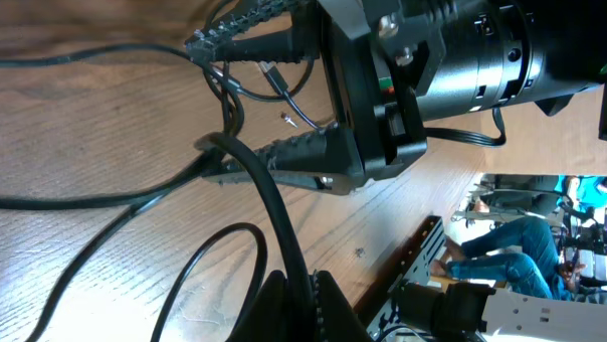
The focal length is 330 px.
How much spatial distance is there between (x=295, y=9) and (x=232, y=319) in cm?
28.4

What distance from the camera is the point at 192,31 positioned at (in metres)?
0.280

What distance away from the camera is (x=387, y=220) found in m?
0.530

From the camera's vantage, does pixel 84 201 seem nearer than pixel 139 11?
Yes

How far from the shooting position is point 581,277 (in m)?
1.960

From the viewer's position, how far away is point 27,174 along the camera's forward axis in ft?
0.670

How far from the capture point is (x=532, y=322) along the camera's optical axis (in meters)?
0.358

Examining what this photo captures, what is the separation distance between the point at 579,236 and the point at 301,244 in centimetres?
287.2

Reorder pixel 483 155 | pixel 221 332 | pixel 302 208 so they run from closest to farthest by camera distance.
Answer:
pixel 221 332 < pixel 302 208 < pixel 483 155

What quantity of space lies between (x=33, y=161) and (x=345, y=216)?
0.342 metres

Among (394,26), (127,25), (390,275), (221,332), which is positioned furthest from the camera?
(390,275)

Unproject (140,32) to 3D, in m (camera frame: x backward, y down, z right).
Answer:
(-0.250, -0.107, -0.126)

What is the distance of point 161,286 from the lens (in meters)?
0.269

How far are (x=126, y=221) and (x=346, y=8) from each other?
0.231 meters

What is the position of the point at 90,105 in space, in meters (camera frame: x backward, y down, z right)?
(-0.228, -0.046, -0.150)

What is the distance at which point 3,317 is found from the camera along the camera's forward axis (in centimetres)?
19.8

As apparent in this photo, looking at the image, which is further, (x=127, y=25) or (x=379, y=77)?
(x=127, y=25)

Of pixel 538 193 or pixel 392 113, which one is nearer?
pixel 392 113

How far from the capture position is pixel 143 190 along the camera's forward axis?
0.839ft

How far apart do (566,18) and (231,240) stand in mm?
288

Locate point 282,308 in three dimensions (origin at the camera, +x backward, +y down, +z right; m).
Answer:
(-0.075, 0.032, -0.005)

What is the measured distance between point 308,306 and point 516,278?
1989 mm

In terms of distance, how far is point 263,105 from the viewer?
340 mm
